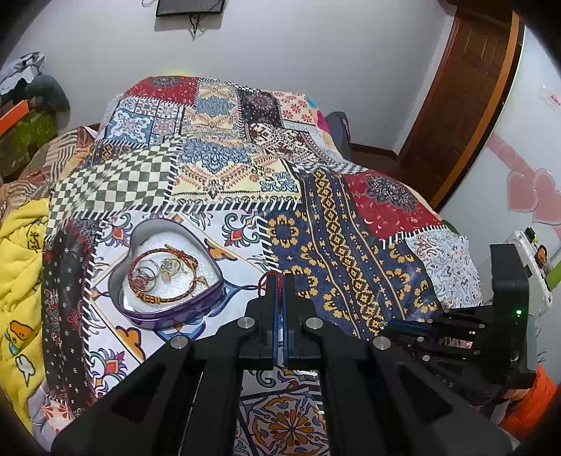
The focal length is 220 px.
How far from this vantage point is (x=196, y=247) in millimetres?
189

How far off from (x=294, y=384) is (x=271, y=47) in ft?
5.132

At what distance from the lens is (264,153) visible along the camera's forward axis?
1.134 ft

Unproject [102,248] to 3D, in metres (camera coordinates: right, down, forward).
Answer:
(-0.188, 0.023, 0.168)

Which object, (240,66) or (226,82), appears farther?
(240,66)

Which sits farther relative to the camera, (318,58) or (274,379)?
(318,58)

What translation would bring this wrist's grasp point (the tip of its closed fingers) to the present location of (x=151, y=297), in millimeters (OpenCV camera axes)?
(-101, 21, 9)

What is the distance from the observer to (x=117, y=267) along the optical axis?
0.463 ft

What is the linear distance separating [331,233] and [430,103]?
2.112 m

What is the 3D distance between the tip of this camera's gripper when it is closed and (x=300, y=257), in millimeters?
119

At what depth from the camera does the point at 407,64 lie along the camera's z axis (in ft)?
4.063

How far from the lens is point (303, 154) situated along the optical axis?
1.824ft

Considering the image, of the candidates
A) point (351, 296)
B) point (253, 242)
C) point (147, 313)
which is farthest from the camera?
point (253, 242)

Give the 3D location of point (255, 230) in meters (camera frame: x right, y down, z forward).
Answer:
(-0.031, 0.005, 0.253)

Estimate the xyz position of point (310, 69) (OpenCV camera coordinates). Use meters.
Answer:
(0.206, -1.106, 1.221)

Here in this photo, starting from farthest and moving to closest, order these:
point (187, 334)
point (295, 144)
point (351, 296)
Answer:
point (295, 144), point (351, 296), point (187, 334)

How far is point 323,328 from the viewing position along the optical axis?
2.94 inches

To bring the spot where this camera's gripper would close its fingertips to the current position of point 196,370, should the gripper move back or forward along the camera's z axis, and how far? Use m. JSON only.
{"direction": "back", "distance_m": 0.071}

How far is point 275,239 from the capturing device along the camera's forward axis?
255 millimetres

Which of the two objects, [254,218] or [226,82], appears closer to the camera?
[254,218]

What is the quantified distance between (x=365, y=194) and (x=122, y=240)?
0.355 meters

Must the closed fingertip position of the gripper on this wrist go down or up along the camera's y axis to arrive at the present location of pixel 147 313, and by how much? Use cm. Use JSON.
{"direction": "down", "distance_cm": 3.0}

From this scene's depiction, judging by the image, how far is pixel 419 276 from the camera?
214mm

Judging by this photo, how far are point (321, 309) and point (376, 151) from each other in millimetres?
2190

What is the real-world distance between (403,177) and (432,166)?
1.235 ft

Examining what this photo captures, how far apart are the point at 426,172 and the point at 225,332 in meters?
2.095

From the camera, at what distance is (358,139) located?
6.038 ft
